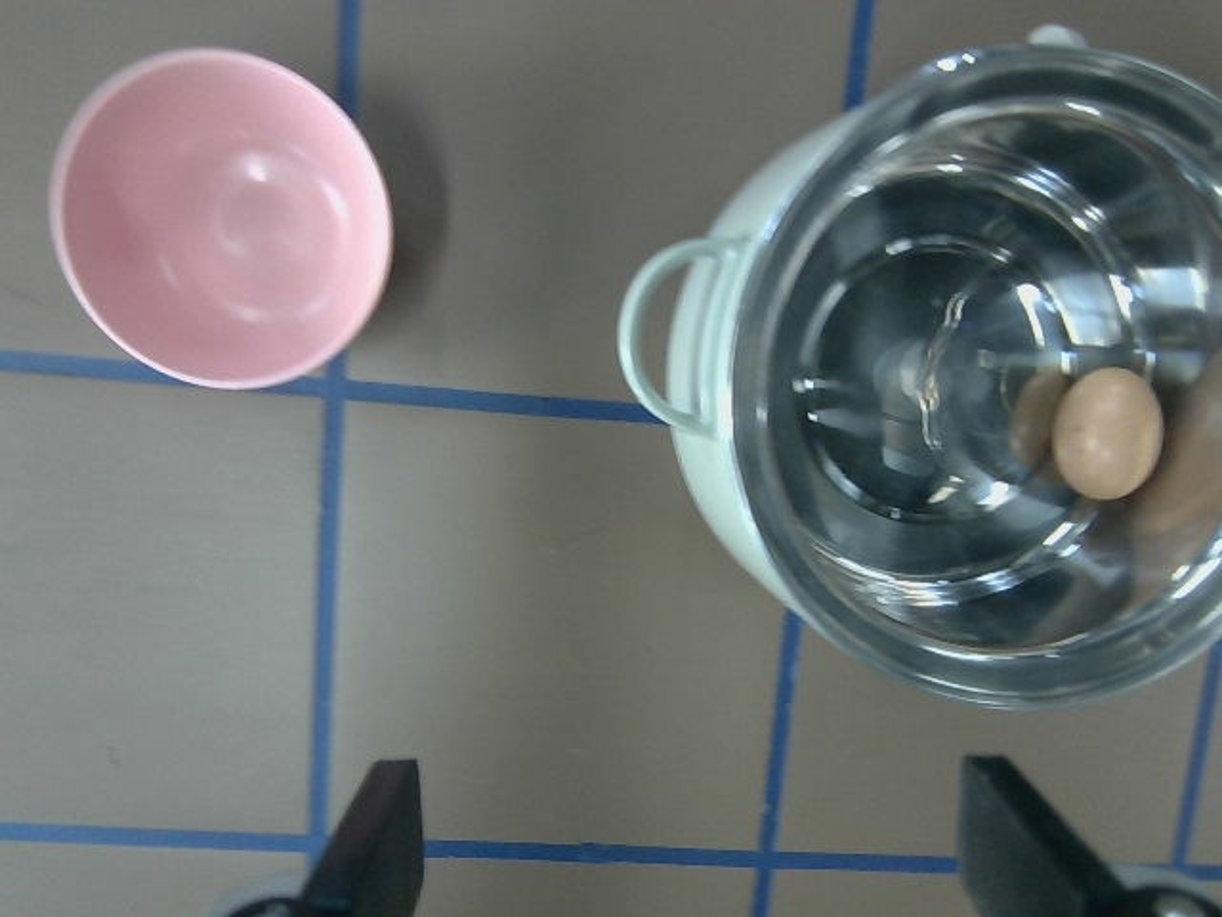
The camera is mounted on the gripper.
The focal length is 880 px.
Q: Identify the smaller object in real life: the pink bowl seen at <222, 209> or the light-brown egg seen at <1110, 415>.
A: light-brown egg
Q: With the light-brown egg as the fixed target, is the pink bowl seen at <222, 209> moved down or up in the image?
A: down
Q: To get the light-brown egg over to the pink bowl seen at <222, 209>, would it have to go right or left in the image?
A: left
